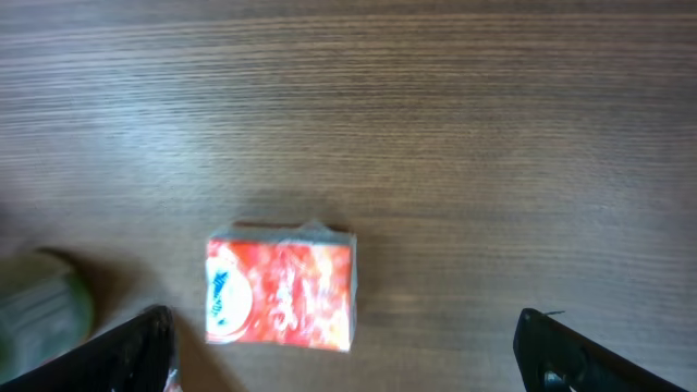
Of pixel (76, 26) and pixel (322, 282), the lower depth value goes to pixel (322, 282).
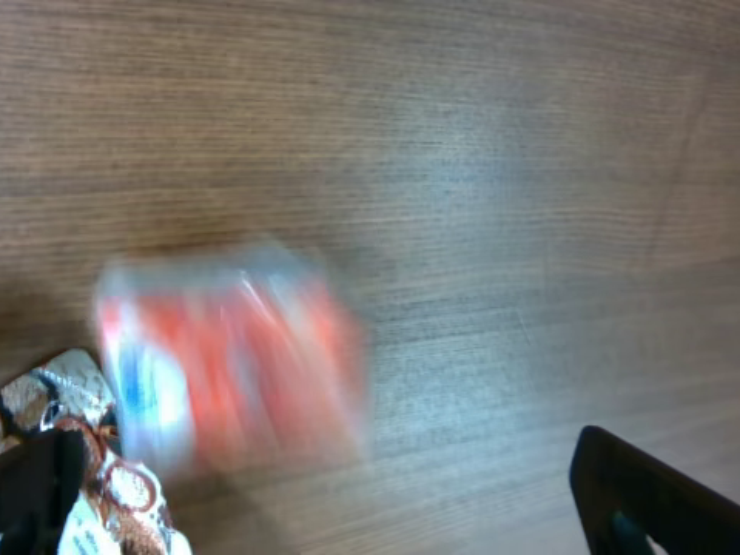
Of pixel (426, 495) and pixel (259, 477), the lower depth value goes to pixel (259, 477).
